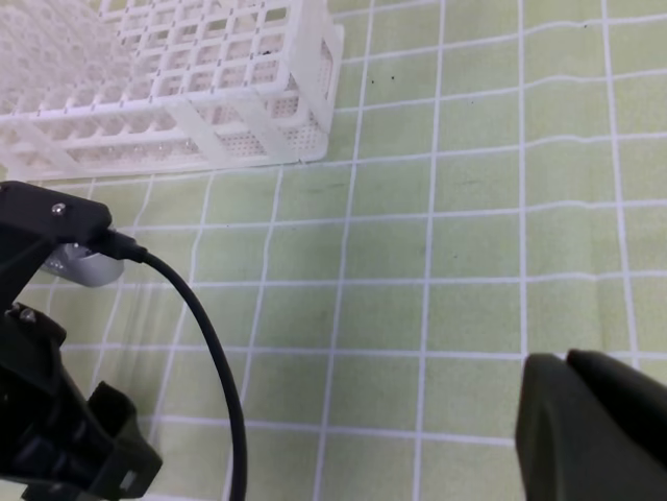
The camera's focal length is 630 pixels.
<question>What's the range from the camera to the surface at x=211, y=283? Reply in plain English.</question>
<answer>About 0.371 m from the camera.</answer>
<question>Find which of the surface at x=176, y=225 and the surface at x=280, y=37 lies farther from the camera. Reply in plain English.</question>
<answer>It's the surface at x=176, y=225.</answer>
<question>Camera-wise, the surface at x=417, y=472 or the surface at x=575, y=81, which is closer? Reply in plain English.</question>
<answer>The surface at x=417, y=472 is closer to the camera.</answer>
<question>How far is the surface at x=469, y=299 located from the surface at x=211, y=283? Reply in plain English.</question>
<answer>The distance is about 0.149 m.</answer>
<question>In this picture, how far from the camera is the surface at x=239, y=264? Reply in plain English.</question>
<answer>I'd say 0.370 m.</answer>
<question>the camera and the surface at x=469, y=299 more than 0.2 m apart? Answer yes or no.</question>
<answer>yes</answer>
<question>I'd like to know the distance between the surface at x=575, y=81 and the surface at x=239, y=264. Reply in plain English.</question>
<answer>Around 0.213 m.</answer>
